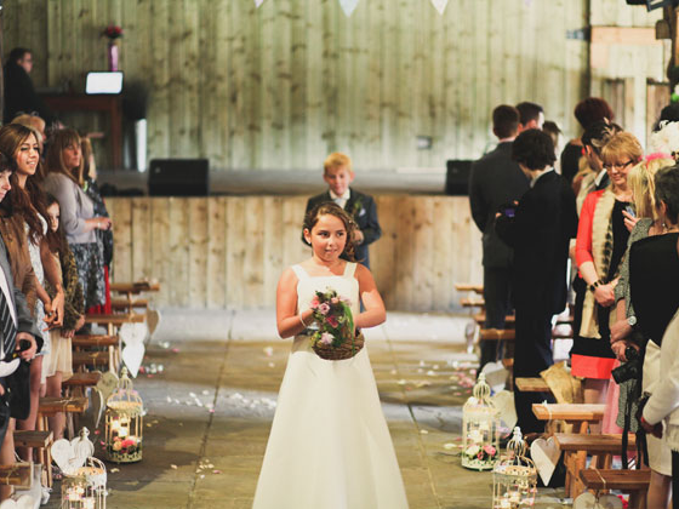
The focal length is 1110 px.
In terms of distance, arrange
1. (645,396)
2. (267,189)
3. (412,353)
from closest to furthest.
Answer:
(645,396)
(412,353)
(267,189)

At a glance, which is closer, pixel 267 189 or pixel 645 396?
pixel 645 396

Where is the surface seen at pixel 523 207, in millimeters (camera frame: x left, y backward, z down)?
(-899, -5425, -228)

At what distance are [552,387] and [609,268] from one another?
0.67m

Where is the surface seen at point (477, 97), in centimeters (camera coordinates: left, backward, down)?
(-192, -1548, -219)

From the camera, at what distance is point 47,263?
530 centimetres

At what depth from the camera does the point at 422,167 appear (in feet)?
51.2

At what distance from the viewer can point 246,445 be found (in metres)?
5.93

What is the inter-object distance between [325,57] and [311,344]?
11.6 meters

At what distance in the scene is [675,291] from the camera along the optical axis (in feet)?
12.0

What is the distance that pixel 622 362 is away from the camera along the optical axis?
4.37 m

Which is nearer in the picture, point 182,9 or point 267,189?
point 267,189

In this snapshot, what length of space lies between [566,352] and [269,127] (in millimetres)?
8520

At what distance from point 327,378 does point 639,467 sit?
48.0 inches

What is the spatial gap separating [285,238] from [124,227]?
4.64 ft

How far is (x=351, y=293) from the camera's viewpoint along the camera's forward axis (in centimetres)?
438

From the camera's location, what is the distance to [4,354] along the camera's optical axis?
402 cm

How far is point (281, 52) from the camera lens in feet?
50.4

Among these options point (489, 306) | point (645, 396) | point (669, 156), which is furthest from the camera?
point (489, 306)

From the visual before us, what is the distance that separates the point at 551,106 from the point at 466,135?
125cm

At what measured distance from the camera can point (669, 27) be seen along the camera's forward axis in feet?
25.0

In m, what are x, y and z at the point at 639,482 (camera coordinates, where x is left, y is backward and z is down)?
(-1.10, -4.07, 0.84)

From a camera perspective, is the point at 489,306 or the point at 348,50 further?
the point at 348,50
